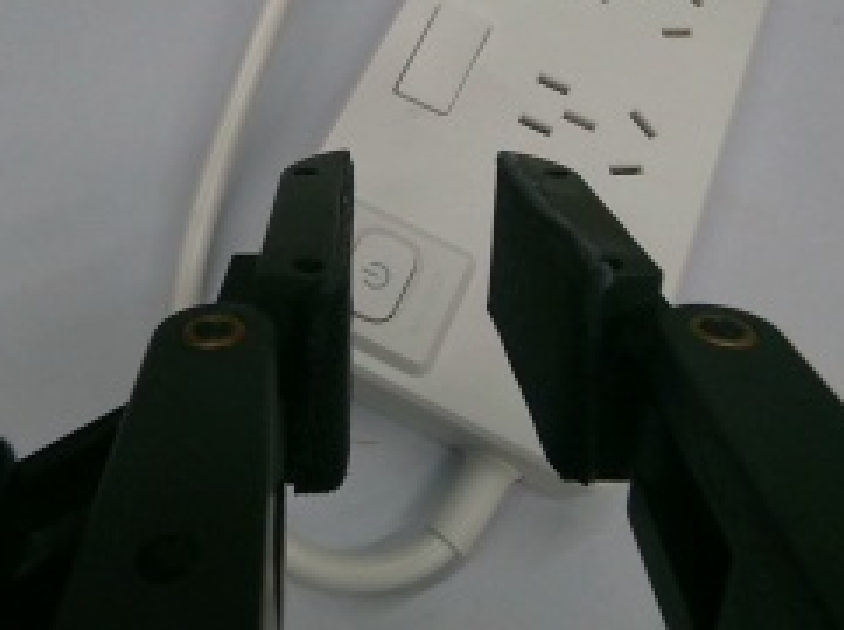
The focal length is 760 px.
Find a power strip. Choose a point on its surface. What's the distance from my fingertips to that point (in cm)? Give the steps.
Where the fingertips would meet: pixel (439, 224), depth ≈ 11.2 cm
Power strip: pixel (565, 50), depth ≈ 18.8 cm
Forward = object depth - fingertip depth = 18.8 - 11.2 = 7.6 cm
Right of the fingertips ≈ 3.8 cm
Down from the fingertips ≈ -4.2 cm
Total distance = √(forward² + right² + down²) = √(7.6² + 3.8² + (-4.2)²) = 9.5 cm
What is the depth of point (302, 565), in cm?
15.4
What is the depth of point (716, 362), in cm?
6.9
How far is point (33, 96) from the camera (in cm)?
19.6
